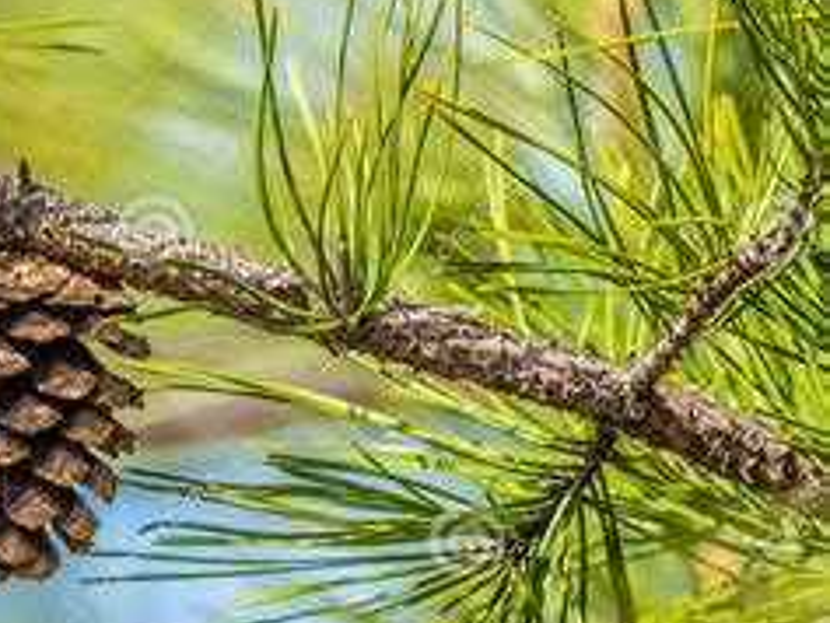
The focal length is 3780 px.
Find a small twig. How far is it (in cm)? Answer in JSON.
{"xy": [733, 278], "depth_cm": 55.2}
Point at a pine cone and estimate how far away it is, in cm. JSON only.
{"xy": [5, 400], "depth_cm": 58.0}
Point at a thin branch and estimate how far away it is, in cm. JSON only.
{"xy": [271, 285], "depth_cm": 55.2}
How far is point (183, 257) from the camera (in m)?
0.547
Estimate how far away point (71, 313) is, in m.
0.569
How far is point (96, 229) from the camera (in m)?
0.545
